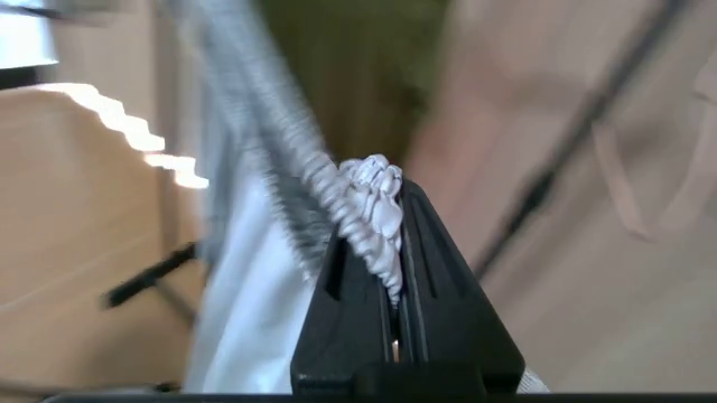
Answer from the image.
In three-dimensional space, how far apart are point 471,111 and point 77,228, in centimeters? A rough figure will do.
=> Roughly 112 cm
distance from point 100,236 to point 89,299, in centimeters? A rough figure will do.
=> Roughly 21 cm
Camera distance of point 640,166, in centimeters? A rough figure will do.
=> Roughly 60 cm
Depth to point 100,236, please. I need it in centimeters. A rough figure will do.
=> Roughly 103 cm
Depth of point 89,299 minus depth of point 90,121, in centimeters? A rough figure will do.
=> Roughly -36 cm
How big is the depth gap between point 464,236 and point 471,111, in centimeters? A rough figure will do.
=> Roughly 15 cm
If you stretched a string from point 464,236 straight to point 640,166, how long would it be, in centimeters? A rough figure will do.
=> Roughly 36 cm
